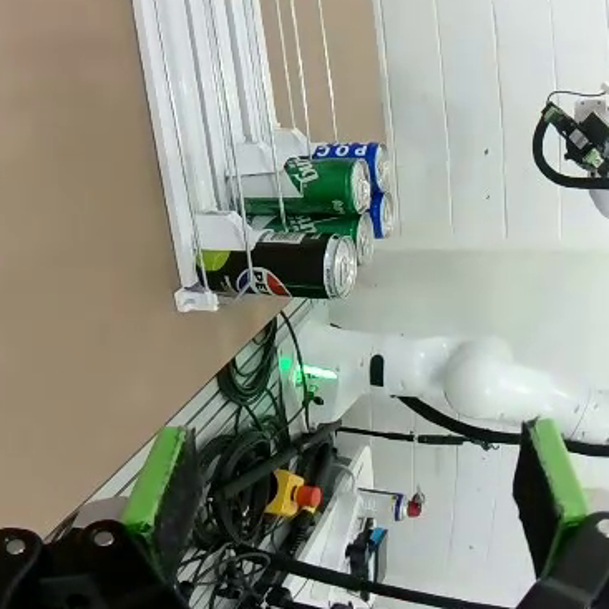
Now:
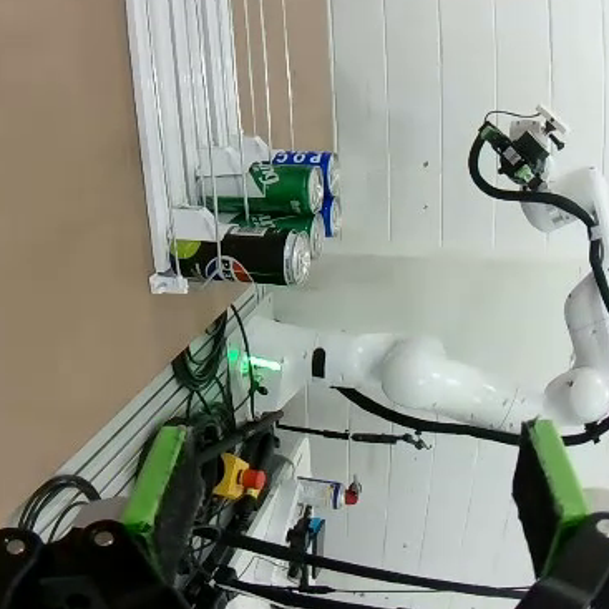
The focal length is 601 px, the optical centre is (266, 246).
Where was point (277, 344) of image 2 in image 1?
[333, 351]
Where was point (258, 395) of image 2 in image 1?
[313, 406]
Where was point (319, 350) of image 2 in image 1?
[377, 357]
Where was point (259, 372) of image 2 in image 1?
[314, 382]
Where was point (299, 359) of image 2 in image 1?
[356, 367]
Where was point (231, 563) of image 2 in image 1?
[285, 583]
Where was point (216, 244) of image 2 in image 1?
[246, 254]
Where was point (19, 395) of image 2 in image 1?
[16, 436]
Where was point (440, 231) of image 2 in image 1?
[503, 222]
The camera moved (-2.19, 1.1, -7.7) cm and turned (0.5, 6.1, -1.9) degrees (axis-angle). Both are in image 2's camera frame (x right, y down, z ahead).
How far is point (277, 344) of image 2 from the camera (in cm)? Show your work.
Match in image 1: (333, 351)
Lens distortion: small
Without the rotation = (333, 351) rotated by (-0.5, -6.1, 1.9) degrees = (265, 357)
Disparity in y = 357 − 344 = 13 px
Pixels from centre = 357 − 246 = 111 px
Depth = (focal length × move down − pixels from centre × move ahead) ÷ disparity = (601 × 1.1 − 111 × (-7.7)) ÷ 13 = (661.1 − (-854.7)) ÷ 13 = 1515.8 ÷ 13 = 116.6 cm
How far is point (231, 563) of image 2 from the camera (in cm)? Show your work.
Match in image 1: (285, 583)
Lens distortion: too large to triangulate
Depth ≈ 105.1 cm
